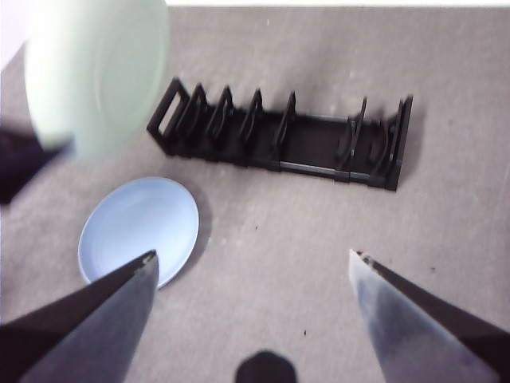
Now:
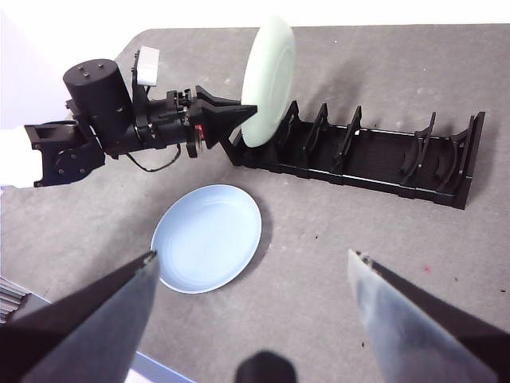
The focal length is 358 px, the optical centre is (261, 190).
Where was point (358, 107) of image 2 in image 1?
[292, 92]
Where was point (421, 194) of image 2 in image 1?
[355, 178]
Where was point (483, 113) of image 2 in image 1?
[411, 98]
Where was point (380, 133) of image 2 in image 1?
[315, 119]
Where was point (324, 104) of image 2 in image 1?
[258, 89]
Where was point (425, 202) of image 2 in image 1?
[359, 186]
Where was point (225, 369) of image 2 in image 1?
[167, 373]
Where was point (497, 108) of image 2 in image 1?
[425, 89]
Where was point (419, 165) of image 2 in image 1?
[353, 150]
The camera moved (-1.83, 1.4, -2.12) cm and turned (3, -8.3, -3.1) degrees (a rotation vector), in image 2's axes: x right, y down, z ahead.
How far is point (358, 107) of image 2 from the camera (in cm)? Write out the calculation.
In image 1: (292, 92)
Lens distortion: small
Corrected for the turn = (292, 92) rotated by (-3, 8.3, 3.1) degrees = (349, 113)
Disparity in x = 349 - 358 = -9 px, too small to triangulate
Depth ≈ 59.7 cm
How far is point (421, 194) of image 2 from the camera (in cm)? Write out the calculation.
In image 1: (355, 178)
Lens distortion: small
Corrected for the turn = (355, 178) rotated by (-3, 8.3, 3.1) degrees = (413, 203)
Disparity in y = 203 - 194 = 9 px, too small to triangulate
Depth ≈ 53.9 cm
